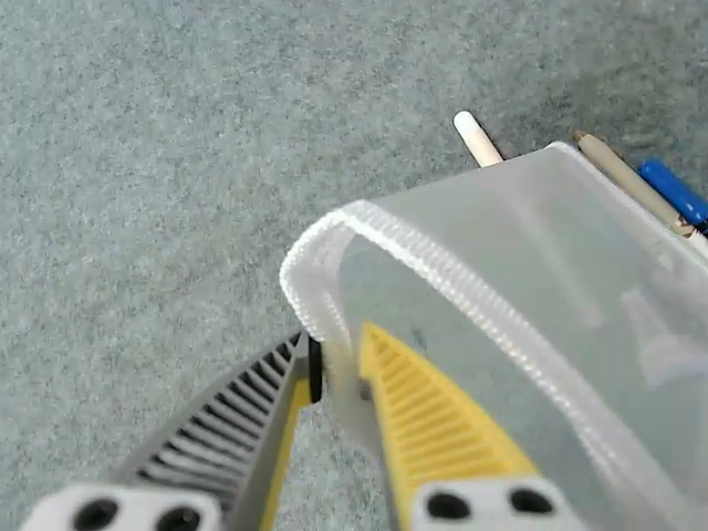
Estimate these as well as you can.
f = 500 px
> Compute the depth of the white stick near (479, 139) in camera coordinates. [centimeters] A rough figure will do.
The depth of the white stick near (479, 139) is 29 cm.
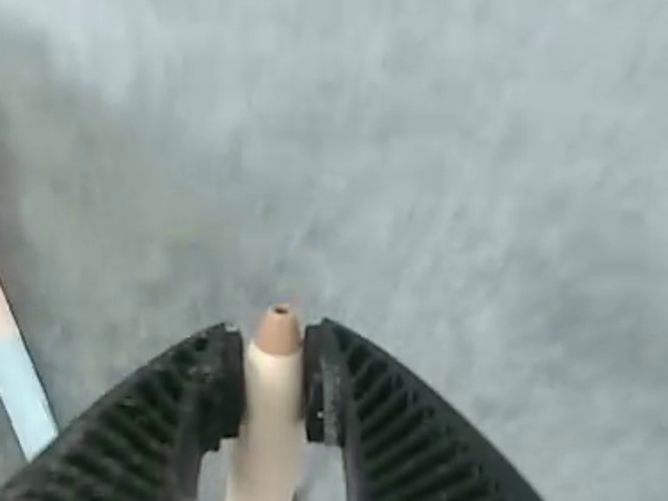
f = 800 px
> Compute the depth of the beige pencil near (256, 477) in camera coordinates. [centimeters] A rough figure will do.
The depth of the beige pencil near (256, 477) is 15 cm.
